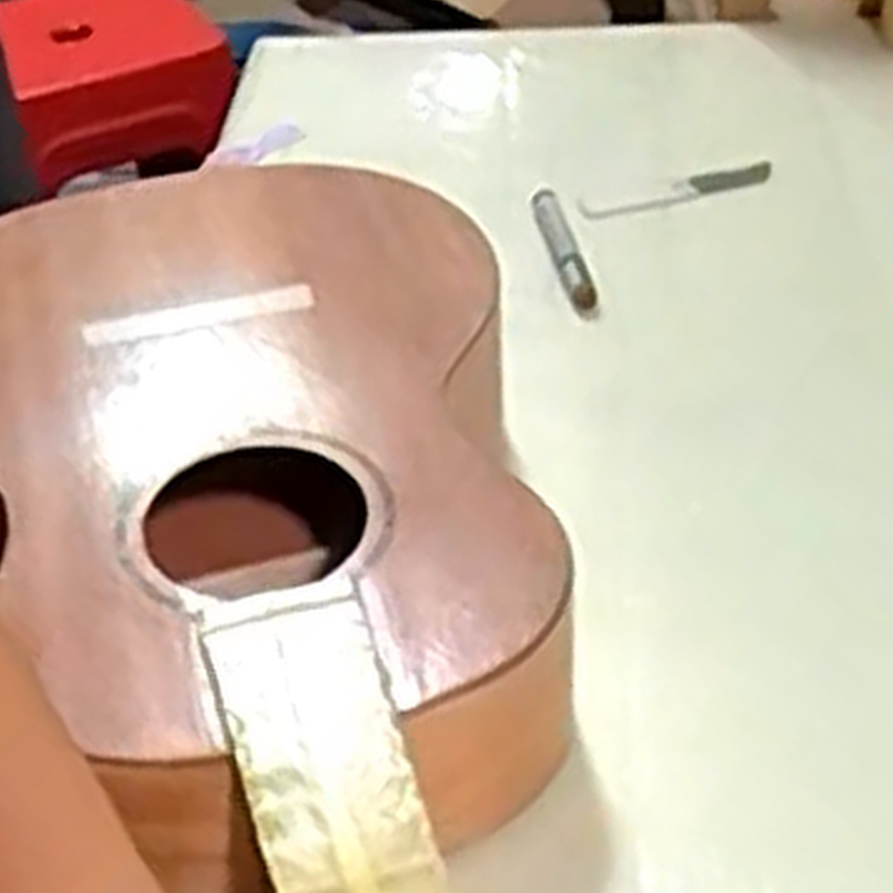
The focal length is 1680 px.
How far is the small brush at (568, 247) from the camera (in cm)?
77.4
